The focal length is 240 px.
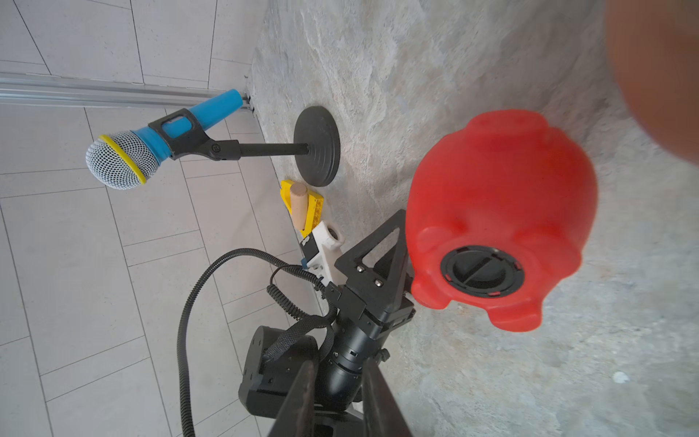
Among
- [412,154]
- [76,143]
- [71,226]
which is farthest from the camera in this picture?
[76,143]

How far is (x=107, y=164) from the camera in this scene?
0.24 metres

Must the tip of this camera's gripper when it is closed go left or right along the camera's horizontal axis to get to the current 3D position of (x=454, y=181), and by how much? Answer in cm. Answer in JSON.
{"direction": "right", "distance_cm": 5.9}

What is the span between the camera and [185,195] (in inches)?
21.35

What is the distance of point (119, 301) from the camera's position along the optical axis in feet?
1.45

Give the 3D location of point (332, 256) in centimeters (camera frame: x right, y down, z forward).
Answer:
(-0.7, 2.8, 29.1)

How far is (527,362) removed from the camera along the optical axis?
22.7 centimetres

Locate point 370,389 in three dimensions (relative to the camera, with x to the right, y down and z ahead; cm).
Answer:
(1.0, 4.7, 7.8)

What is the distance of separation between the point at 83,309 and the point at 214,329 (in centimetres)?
21.0

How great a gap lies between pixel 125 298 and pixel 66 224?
0.16 m

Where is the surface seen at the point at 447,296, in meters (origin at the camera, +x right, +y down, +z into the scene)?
(0.066, 0.036, 0.147)

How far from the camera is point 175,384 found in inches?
17.63

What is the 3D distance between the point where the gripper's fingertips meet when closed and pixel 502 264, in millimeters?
89

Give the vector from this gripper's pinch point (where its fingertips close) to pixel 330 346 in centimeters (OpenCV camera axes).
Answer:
(-0.9, 5.9, 15.6)

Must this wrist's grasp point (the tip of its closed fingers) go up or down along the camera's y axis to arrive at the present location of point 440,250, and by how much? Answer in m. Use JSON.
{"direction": "up", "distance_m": 0.041}

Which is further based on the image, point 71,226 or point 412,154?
point 71,226

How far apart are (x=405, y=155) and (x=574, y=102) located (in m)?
0.14

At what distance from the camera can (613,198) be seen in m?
0.16

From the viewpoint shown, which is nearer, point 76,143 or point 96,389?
point 96,389

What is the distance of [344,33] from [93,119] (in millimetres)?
536

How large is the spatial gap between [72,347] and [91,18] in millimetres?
489

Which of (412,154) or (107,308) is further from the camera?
(107,308)

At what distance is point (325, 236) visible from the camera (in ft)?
0.96

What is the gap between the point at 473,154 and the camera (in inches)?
4.93

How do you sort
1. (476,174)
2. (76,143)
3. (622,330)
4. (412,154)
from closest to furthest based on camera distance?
(476,174), (622,330), (412,154), (76,143)

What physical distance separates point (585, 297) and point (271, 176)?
0.63 metres

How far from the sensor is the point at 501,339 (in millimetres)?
241
